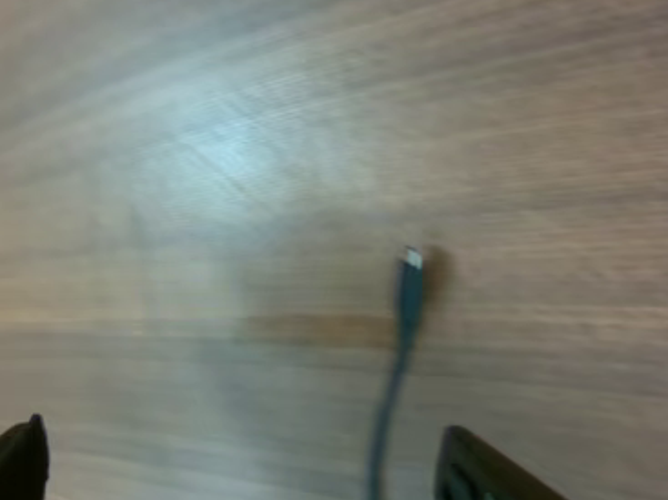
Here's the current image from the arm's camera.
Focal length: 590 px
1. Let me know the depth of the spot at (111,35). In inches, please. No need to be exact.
13 in
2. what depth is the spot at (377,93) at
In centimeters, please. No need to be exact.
26 cm
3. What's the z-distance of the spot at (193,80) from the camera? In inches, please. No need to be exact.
12 in
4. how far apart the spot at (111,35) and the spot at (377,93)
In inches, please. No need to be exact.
7 in
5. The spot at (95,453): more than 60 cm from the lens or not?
No
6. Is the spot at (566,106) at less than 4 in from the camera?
No
